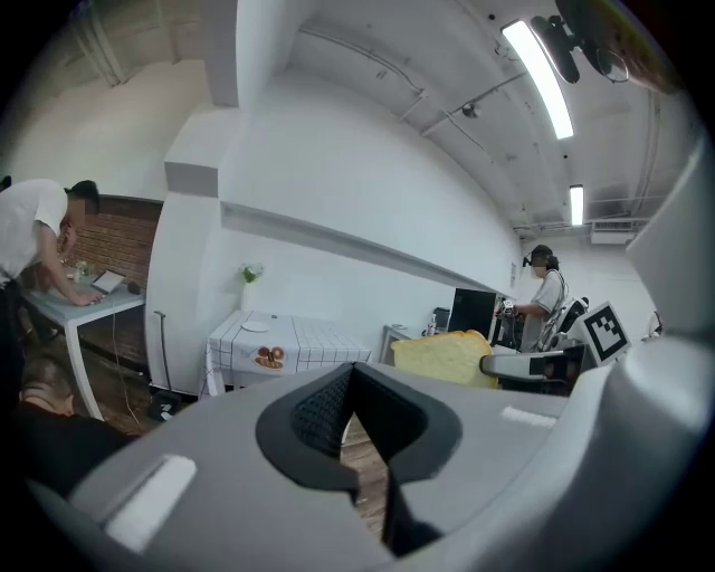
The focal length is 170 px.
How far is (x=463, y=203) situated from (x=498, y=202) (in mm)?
1442

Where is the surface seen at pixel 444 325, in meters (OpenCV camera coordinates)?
(1.024, 0.504, 1.788)

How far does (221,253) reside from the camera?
0.987m

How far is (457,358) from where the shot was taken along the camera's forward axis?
7.45 inches

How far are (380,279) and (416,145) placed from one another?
5.235 feet

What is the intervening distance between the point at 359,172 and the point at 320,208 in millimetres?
492

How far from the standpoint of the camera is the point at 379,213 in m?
1.353

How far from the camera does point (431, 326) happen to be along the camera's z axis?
4.641 ft

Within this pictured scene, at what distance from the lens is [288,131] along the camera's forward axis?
3.193 ft

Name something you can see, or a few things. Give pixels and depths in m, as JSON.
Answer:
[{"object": "slice", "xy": [441, 359], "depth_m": 0.195}]

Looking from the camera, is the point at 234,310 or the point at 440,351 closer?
the point at 440,351

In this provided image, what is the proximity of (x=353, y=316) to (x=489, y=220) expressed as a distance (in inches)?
112.53

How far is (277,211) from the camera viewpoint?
1003mm

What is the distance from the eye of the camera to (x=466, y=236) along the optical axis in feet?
6.516

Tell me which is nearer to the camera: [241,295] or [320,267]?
[241,295]

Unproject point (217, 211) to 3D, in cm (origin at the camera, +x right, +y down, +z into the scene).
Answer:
(-87.0, -44.5, 83.6)

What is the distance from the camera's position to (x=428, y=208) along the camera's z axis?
1626 mm

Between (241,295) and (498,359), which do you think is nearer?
(498,359)
